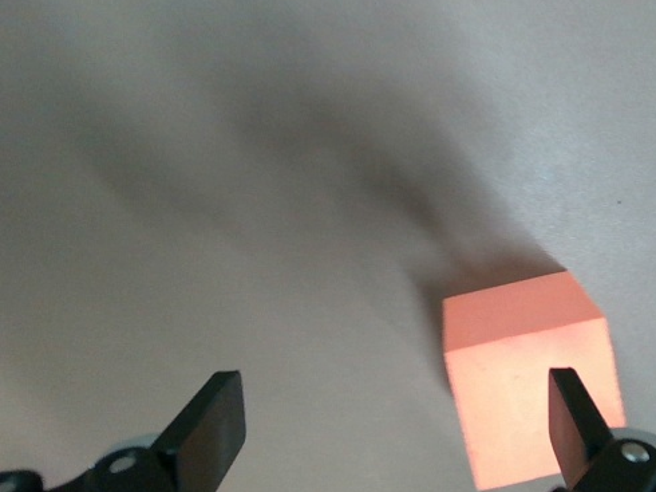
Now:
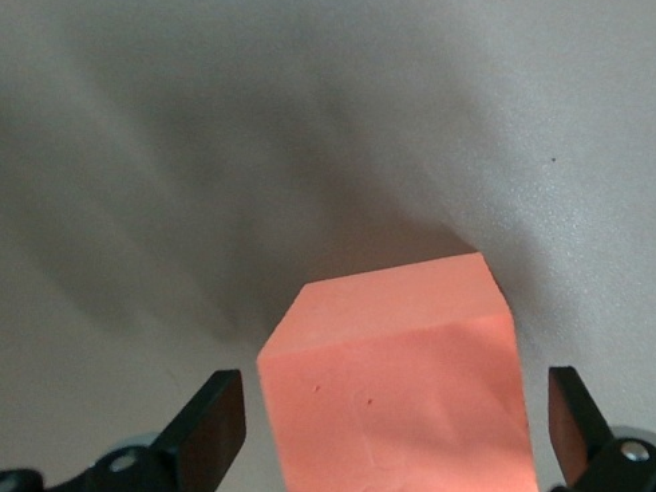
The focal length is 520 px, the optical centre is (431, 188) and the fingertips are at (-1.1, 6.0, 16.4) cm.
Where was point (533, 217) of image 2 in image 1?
[606, 244]
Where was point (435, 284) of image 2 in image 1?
[544, 298]
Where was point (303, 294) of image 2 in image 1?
[448, 306]
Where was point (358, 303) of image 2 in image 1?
[491, 312]
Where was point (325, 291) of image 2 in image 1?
[464, 304]
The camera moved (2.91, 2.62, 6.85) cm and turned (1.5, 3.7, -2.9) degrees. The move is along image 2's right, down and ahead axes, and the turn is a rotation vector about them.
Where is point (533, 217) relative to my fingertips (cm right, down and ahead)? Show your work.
In image 1: (606, 244)
Lens distortion: small
Without the rotation = (606, 244) rotated by (-1.5, -3.7, 2.9) degrees = (567, 264)
Shift in y = 264 - 217 = 47 px
Pixels from centre = 264 - 188 = 76 px
Depth = (focal length · move down - pixels from centre · move ahead) / shift = (520 · 2.62 - 76 · 6.85) / 47 = (1362.4 - 520.6) / 47 = 841.8 / 47 = 17.9 cm
Right of the camera = (x - centre x) · depth / focal length = (533 - 431) · 17.9 / 520 = 3.5 cm
Down from the camera = (y - centre y) · depth / focal length = (217 - 188) · 17.9 / 520 = 1.0 cm
From the fingertips = (right, down, depth) - fingertips = (3.5, 1.0, 17.9) - (-1.1, 6.0, 16.4) = (4.6, -5.0, 1.5) cm
Is that point where the fingertips would close? no
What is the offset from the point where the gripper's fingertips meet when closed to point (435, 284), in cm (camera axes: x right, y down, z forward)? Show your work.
In image 1: (544, 298)
Lens distortion: small
Without the rotation = (544, 298) rotated by (-1.5, -3.7, 2.9) degrees = (504, 316)
Shift in x = 504 - 435 = 69 px
Pixels from centre = 504 - 431 = 73 px
Depth = (focal length · move right - pixels from centre · move ahead) / shift = (520 · 2.91 - 73 · 6.85) / 69 = (1513.2 - 500.05) / 69 = 1013.15 / 69 = 14.7 cm
Right of the camera = (x - centre x) · depth / focal length = (435 - 431) · 14.7 / 520 = 0.1 cm
Down from the camera = (y - centre y) · depth / focal length = (284 - 188) · 14.7 / 520 = 2.7 cm
From the fingertips = (right, down, depth) - fingertips = (0.1, 2.7, 14.7) - (-1.1, 6.0, 16.4) = (1.2, -3.3, -1.7) cm
Is that point where the fingertips would close? no
